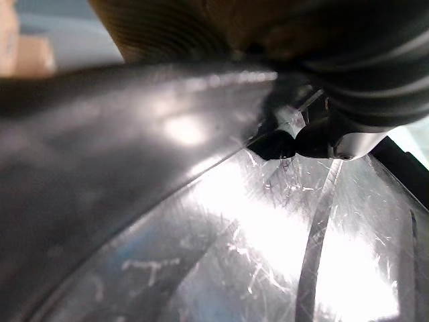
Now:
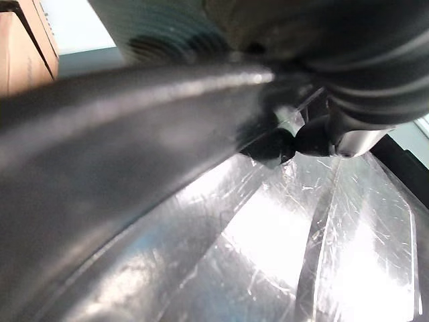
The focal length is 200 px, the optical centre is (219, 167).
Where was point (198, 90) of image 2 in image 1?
moved
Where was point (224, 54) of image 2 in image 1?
on the gripper
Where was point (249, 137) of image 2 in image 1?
on the gripper
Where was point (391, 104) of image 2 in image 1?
on the gripper
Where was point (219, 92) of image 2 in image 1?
moved
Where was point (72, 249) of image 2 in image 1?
moved
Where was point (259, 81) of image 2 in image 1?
moved
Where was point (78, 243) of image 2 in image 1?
moved
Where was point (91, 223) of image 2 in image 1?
moved
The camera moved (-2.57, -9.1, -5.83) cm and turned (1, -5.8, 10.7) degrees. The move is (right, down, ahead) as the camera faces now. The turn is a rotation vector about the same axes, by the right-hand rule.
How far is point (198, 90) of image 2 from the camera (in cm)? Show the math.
Match in image 1: it moved, so can't triangulate
Estimated depth ≈ 6.2 cm
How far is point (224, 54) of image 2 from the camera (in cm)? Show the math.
Match in image 1: it moves with the camera, so can't triangulate
Estimated depth ≈ 6.8 cm
